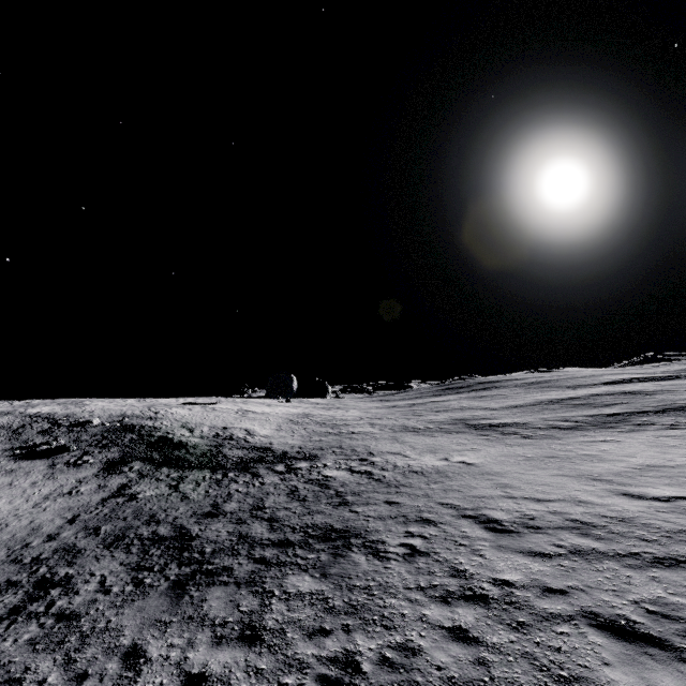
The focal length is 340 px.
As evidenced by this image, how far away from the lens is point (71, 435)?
31.4m

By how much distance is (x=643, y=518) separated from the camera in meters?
8.41

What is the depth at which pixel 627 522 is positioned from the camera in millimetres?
8305

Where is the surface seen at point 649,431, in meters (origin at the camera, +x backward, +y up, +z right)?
(-19.36, -4.99, 17.27)

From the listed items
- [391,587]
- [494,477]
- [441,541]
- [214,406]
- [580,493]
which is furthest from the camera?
[214,406]

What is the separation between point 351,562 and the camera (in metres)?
8.35

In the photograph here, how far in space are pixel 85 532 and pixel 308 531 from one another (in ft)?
33.1

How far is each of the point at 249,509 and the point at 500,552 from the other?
986 cm

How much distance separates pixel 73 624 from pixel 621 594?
10946 millimetres

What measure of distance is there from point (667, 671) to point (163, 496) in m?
19.0

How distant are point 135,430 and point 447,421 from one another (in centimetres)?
3006

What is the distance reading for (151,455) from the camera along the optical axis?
2662 centimetres

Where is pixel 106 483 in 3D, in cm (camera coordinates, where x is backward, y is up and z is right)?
(-2081, -855, -1434)

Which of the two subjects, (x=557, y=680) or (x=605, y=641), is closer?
(x=557, y=680)

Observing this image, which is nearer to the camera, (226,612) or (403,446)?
(226,612)

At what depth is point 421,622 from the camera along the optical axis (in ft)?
19.0

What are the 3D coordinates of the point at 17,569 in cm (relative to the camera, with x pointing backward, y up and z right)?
(-1123, -742, -1065)

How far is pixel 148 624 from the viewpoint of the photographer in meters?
7.07

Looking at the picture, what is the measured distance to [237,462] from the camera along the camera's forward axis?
915 inches

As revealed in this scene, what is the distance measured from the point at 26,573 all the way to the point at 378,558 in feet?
37.1

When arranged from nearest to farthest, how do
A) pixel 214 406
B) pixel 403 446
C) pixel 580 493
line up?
pixel 580 493 → pixel 403 446 → pixel 214 406

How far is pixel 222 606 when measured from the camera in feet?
23.9

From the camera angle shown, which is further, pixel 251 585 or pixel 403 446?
pixel 403 446
